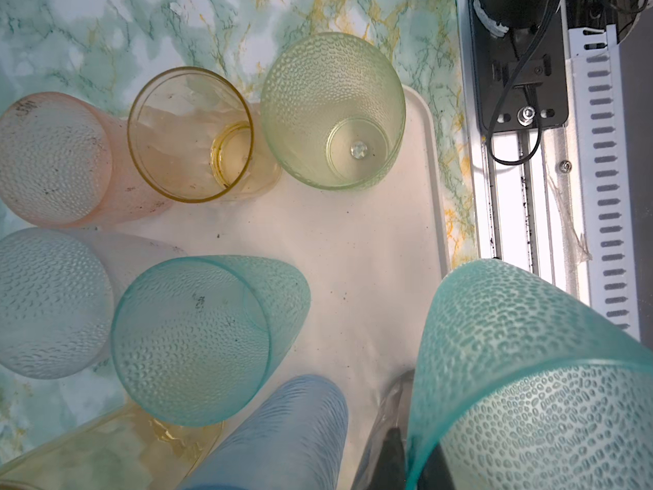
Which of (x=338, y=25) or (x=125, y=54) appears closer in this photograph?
(x=338, y=25)

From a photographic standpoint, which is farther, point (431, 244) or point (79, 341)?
point (431, 244)

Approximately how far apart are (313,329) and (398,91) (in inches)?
7.40

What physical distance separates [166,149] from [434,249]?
0.648 ft

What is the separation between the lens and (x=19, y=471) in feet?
0.63

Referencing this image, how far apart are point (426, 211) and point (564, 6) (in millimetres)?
185

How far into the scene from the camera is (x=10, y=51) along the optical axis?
1.134 feet

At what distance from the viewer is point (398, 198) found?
0.27 metres

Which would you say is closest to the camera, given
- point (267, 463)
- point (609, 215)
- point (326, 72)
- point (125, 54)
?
point (267, 463)

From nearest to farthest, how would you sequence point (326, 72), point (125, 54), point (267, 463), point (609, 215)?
point (267, 463) < point (326, 72) < point (609, 215) < point (125, 54)

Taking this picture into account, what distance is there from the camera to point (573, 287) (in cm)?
24.4

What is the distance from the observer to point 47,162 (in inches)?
9.49

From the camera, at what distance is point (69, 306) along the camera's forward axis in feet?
0.72

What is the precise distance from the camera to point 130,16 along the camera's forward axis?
0.32 m

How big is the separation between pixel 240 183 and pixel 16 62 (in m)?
0.25

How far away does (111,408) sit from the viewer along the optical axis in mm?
338

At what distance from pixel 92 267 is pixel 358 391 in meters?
0.19

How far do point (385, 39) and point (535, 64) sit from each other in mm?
119

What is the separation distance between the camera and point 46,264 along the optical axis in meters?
0.22

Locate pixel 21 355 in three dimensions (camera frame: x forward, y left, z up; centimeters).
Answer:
(22.6, 15.4, -5.4)

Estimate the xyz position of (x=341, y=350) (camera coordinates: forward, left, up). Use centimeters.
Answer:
(29.0, -1.6, -8.1)

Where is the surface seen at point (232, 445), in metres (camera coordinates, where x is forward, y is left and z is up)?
(0.192, 0.045, -0.096)
